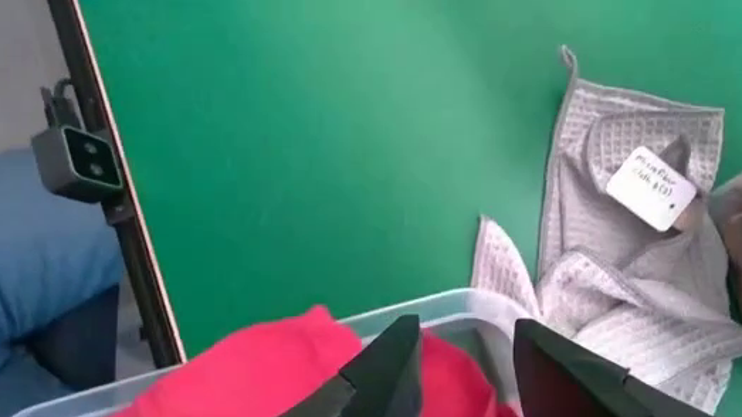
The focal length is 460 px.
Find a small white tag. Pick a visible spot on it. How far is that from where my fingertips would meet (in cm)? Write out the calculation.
Where the fingertips would meet: pixel (466, 334), depth ≈ 10.9 cm
Small white tag: pixel (647, 185), depth ≈ 29.1 cm
Ahead = object depth − fingertip depth = 29.1 − 10.9 = 18.2 cm
Right of the fingertips ≈ 13.3 cm
Down from the fingertips ≈ -6.4 cm
Total distance = √(ahead² + right² + down²) = √(18.2² + 13.3² + (-6.4)²) = 23.4 cm
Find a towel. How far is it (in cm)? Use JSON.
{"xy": [627, 291], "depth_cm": 27.9}
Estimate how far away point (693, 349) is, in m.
0.28
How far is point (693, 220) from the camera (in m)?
0.30
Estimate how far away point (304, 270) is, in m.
0.34
